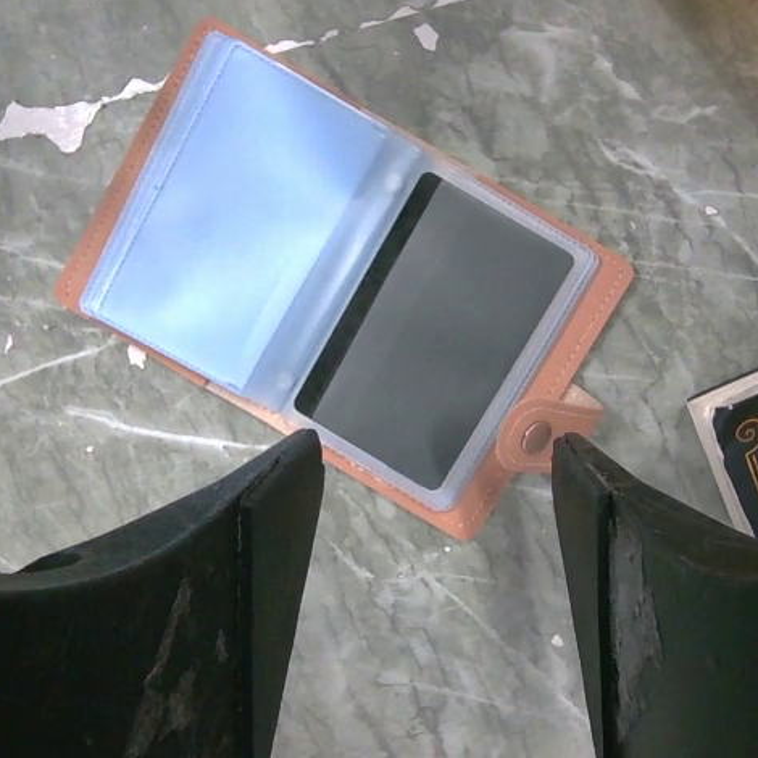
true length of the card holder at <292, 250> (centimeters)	17.6
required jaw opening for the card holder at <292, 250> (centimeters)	10.3
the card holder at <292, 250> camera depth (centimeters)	19.9
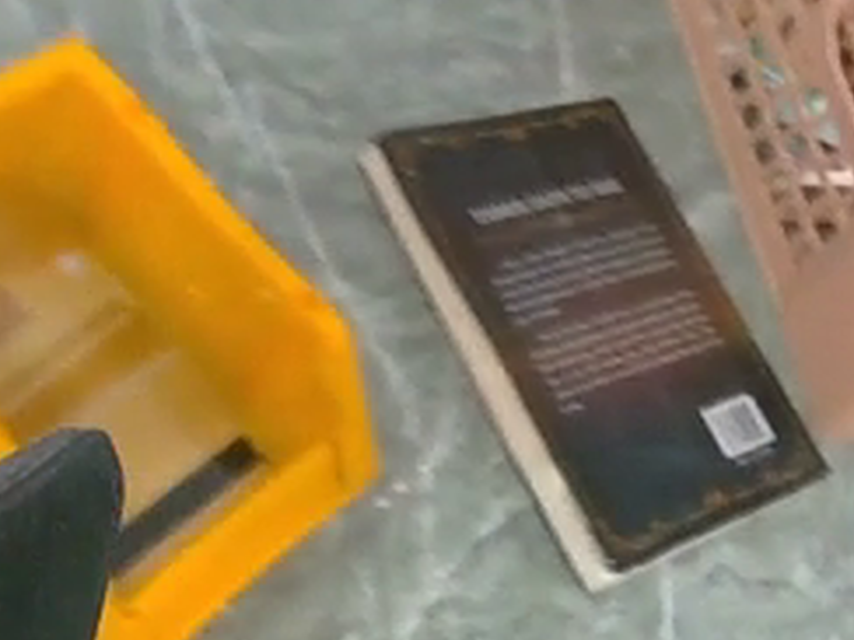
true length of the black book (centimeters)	20.6
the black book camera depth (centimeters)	57.9
